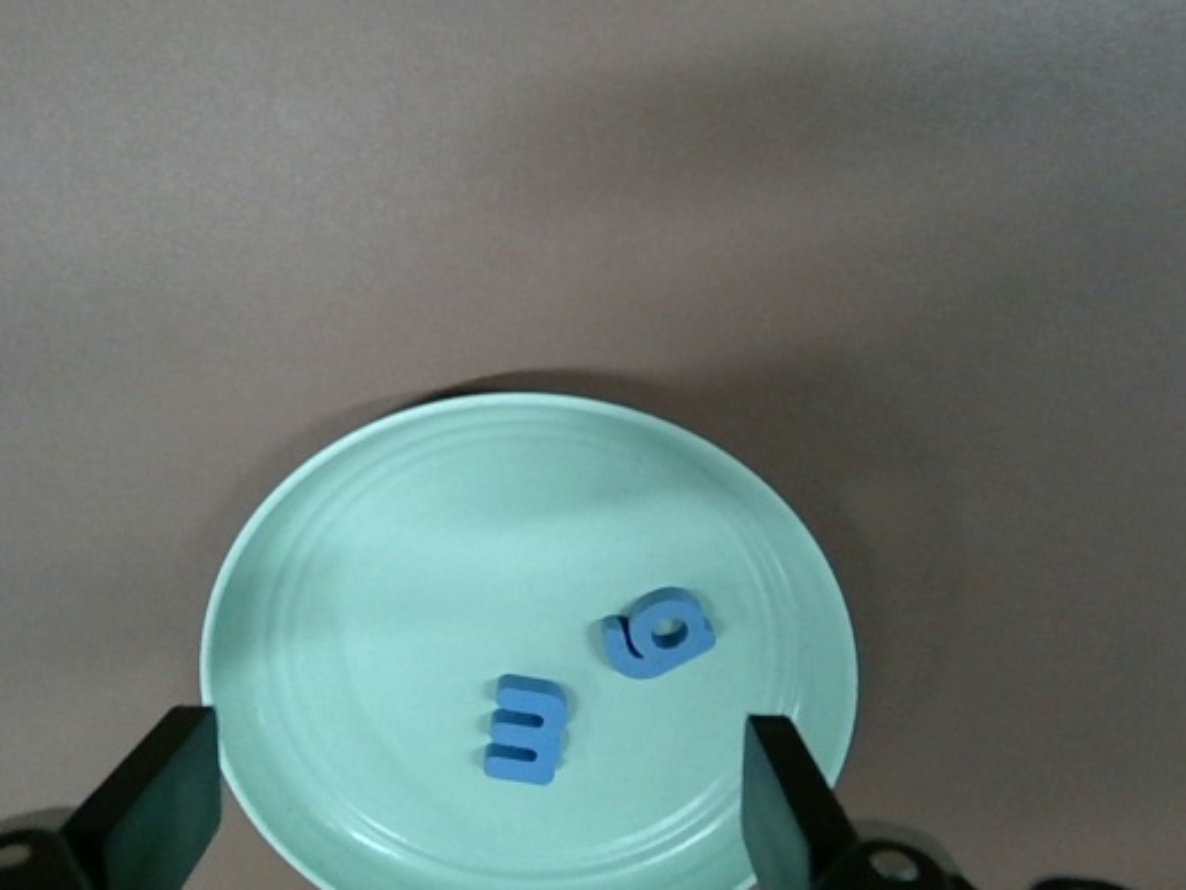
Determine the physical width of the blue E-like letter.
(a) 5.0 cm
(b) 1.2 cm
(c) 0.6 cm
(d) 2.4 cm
(d) 2.4 cm
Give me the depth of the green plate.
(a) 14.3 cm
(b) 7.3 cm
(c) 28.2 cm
(c) 28.2 cm
